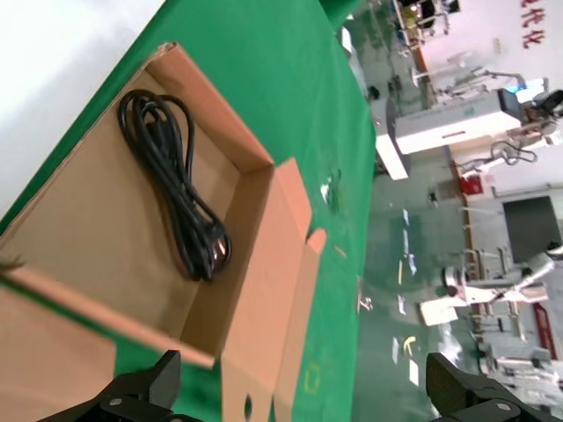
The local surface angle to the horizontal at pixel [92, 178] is 4°.
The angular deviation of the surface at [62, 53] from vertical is 89°.
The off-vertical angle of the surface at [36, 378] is 70°.
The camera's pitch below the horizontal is 33°.
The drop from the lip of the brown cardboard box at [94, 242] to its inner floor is 54 millimeters.
